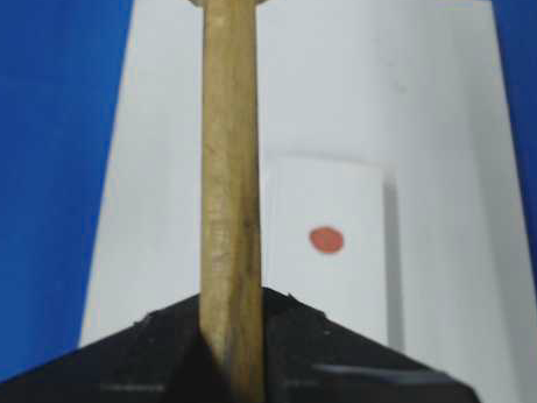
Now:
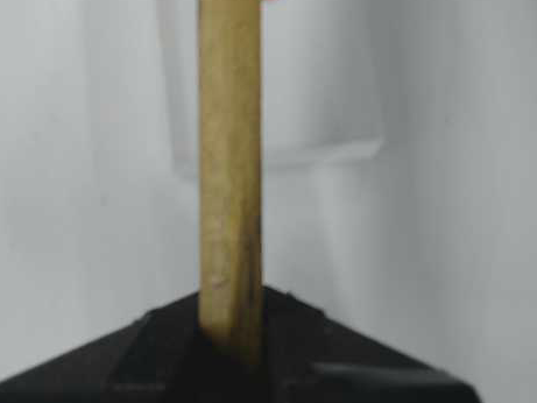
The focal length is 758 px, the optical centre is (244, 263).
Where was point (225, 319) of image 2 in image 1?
moved
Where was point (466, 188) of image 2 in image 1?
out of view
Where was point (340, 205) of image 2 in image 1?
out of view
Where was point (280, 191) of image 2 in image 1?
out of view
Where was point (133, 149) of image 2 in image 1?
out of view
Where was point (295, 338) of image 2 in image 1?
on the gripper
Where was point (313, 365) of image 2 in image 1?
on the gripper
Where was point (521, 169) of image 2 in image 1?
out of view
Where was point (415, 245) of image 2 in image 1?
out of view
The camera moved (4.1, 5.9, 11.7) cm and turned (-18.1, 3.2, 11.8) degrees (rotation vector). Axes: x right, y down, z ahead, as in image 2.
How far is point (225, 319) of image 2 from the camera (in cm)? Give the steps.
Match in image 1: it moved, so can't triangulate
Depth ≈ 12.1 cm
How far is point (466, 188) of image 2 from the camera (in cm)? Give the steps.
Match in image 1: out of view, so can't triangulate
Depth ≈ 22.0 cm
